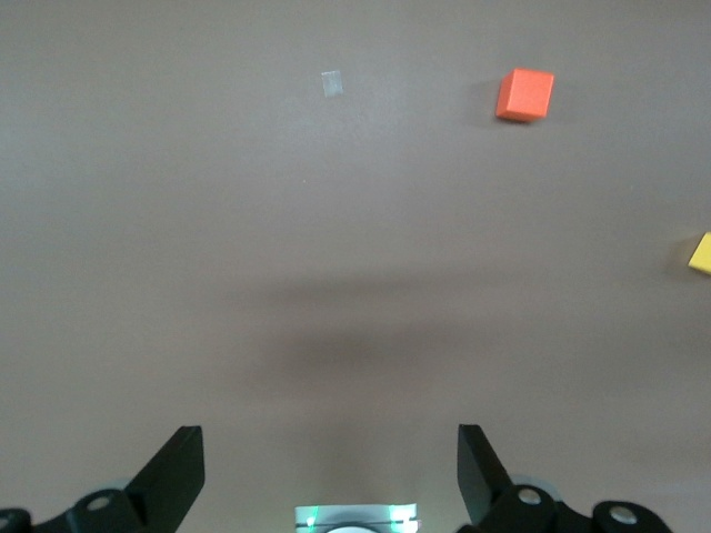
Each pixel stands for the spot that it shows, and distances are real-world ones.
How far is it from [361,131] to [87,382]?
556 millimetres

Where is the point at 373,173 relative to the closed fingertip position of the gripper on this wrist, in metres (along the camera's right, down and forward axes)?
(0.031, -0.194, 0.418)

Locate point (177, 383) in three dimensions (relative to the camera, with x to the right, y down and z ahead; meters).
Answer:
(-0.276, 0.171, 0.651)

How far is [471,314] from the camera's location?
623 mm

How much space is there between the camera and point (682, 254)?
60.1 cm

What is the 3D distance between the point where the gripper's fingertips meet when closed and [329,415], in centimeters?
52.2

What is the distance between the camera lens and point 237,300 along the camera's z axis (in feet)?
2.042

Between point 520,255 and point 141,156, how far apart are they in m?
0.540

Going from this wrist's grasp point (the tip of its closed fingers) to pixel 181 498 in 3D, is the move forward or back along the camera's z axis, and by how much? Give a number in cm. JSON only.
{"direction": "back", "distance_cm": 2.7}

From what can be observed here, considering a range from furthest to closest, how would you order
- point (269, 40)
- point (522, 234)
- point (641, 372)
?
1. point (641, 372)
2. point (522, 234)
3. point (269, 40)

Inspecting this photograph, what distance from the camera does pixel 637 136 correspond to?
0.568 meters

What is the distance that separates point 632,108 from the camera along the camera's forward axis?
1.839 ft

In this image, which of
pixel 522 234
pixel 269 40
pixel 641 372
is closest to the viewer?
pixel 269 40

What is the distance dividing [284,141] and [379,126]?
12.8 centimetres

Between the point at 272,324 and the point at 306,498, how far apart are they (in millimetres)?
298

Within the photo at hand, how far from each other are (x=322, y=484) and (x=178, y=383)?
0.913ft

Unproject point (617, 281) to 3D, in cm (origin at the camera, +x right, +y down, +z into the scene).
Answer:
(36.8, 1.5, 61.0)

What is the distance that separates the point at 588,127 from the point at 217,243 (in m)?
0.527

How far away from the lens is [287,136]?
22.57 inches

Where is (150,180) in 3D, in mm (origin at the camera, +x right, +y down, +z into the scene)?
(-286, -125, 588)

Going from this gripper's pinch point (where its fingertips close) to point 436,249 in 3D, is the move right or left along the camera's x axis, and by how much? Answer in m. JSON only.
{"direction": "right", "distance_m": 0.118}

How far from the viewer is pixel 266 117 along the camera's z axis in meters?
0.569

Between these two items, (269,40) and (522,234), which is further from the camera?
(522,234)

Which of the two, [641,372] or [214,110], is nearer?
[214,110]

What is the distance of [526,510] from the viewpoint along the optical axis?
9.9 centimetres

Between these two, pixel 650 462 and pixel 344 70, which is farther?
pixel 650 462

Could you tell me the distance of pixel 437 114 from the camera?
56.6cm
